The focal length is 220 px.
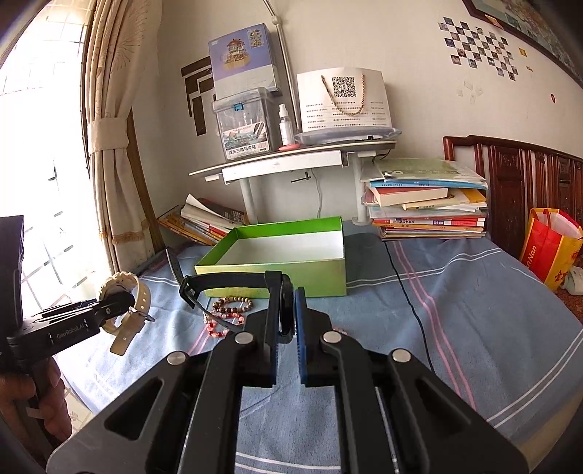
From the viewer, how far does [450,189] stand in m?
0.428

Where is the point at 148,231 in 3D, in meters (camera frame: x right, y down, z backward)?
(-0.435, -0.017, -0.603)

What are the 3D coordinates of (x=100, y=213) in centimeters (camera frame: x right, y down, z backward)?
(-49.7, -6.2, -43.7)

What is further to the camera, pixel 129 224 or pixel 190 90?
pixel 190 90

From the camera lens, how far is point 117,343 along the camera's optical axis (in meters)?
0.140

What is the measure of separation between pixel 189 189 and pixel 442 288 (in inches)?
33.21

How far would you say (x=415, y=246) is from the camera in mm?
450

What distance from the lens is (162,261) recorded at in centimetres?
63.0

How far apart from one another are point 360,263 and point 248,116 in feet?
1.484

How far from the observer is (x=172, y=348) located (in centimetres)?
29.6

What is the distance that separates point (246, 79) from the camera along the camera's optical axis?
535 mm

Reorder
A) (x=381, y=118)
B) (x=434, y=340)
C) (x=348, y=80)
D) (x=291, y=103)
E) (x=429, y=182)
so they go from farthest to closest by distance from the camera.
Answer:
(x=291, y=103)
(x=381, y=118)
(x=348, y=80)
(x=429, y=182)
(x=434, y=340)

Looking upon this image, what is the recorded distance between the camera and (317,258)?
0.500 metres

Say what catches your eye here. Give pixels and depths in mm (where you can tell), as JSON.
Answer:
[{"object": "bright window", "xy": [40, 128]}, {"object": "bed", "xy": [456, 299], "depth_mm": 276}, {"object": "carved dark wooden headboard", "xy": [517, 182]}, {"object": "black rubber-strapped watch", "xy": [231, 280], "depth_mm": 140}, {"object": "small white bench", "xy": [292, 160], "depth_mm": 416}]

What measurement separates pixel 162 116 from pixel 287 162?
24.97 inches

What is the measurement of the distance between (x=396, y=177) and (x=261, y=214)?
487 millimetres

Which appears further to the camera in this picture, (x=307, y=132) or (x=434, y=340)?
(x=307, y=132)

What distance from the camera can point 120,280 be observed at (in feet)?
0.569
